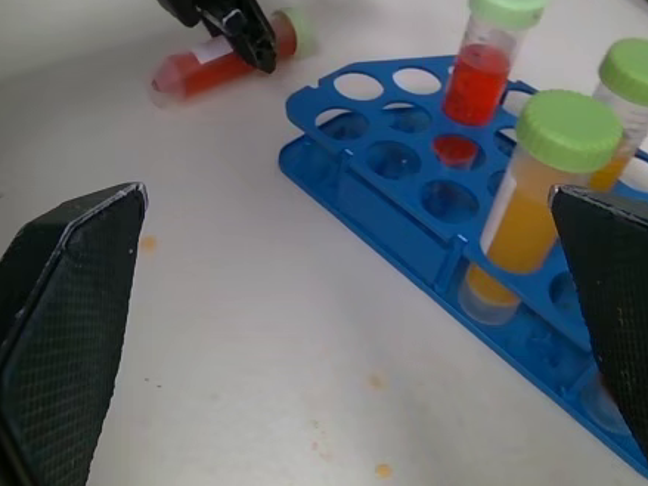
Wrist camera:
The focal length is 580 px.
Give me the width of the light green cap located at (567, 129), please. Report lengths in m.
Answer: 0.035 m or so.
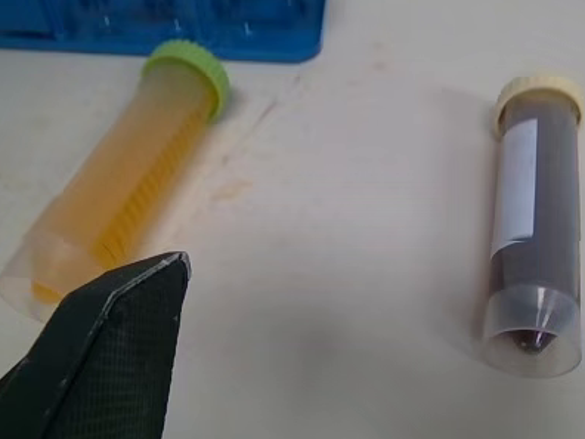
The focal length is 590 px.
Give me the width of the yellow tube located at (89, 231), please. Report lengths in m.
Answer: 0.030 m or so.
